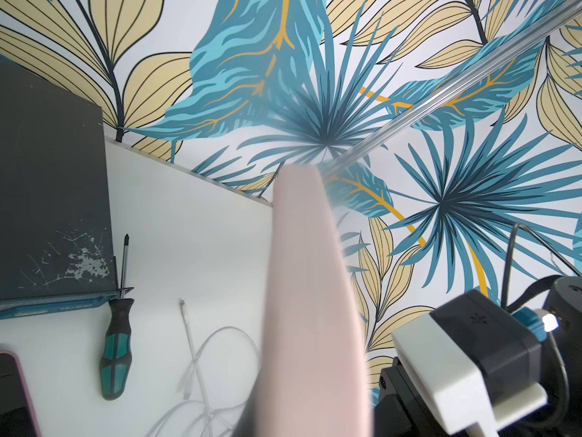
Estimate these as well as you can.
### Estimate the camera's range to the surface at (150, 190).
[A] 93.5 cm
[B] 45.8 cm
[B] 45.8 cm

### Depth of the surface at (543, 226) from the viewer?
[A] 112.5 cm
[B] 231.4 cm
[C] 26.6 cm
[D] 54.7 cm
[D] 54.7 cm

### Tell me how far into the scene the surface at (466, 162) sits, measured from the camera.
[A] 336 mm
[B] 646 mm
[B] 646 mm

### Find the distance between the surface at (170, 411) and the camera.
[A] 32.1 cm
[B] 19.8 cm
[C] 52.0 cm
[A] 32.1 cm

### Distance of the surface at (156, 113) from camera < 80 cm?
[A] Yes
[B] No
[A] Yes

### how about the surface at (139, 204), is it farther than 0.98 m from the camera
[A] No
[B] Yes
[A] No

